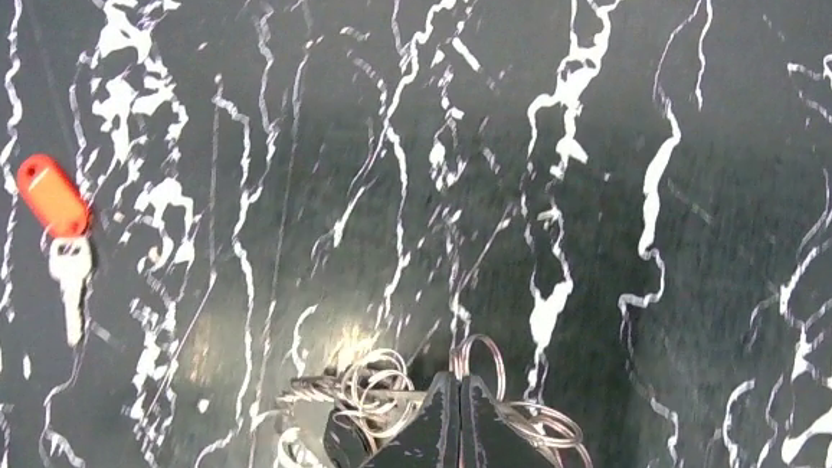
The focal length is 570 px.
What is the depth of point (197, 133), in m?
0.27
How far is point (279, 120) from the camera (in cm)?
25.9
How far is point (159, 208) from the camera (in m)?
0.27
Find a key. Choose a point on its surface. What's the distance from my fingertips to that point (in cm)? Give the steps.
Where the fingertips would meet: pixel (459, 386), depth ≈ 14.9 cm
Key: pixel (72, 257), depth ≈ 27.9 cm
Ahead = object depth - fingertip depth = 27.9 - 14.9 = 13.0 cm
Right of the fingertips ≈ -19.5 cm
Down from the fingertips ≈ -4.7 cm
Total distance = √(ahead² + right² + down²) = √(13.0² + (-19.5)² + (-4.7)²) = 23.9 cm
